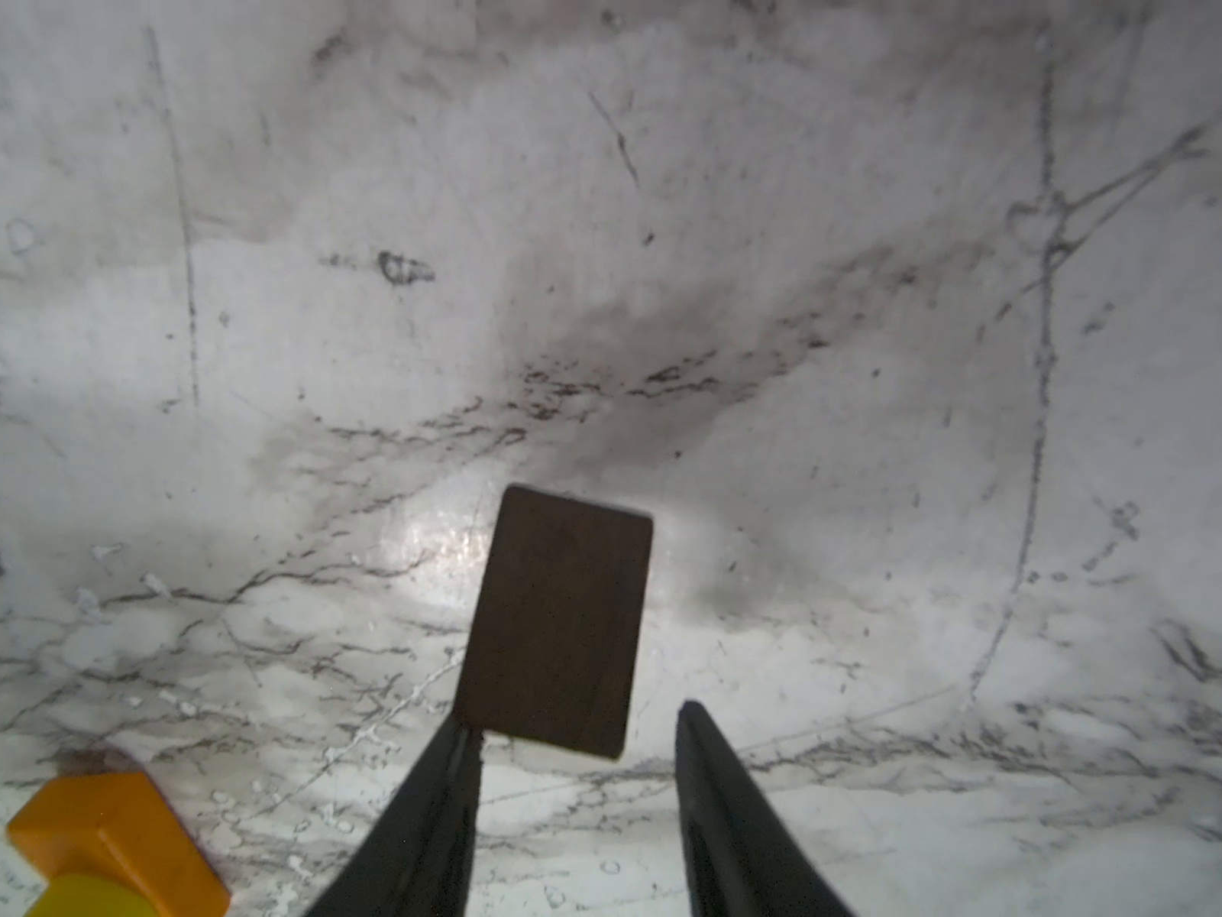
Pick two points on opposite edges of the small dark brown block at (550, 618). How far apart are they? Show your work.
Actual span ≈ 2.8 cm
Edges: (478, 602), (637, 638)
Span in pixels = sqrt((637 - 478)^2 + (638 - 602)^2) = 163 px
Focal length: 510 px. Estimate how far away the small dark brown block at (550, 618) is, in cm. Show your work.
Distance = focal length * actual span / span in pixels = 510 * 2.8 / 163 = 8.8 cm
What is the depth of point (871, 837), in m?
0.13
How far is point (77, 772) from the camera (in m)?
0.14
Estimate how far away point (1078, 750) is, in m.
0.12
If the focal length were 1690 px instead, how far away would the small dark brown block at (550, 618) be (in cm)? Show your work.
Distance = focal length * actual span / span in pixels = 1690 * 2.8 / 163 = 29.0 cm
